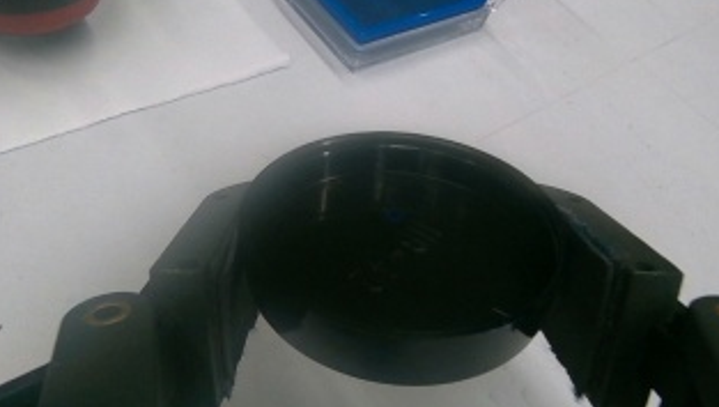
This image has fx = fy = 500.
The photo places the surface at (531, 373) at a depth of 15.9 centimeters.
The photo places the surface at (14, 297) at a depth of 13.3 centimeters.
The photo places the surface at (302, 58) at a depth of 21.4 centimeters.
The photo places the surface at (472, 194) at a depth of 9.3 centimeters.
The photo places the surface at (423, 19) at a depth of 22.5 centimeters.
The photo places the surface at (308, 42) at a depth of 22.0 centimeters.
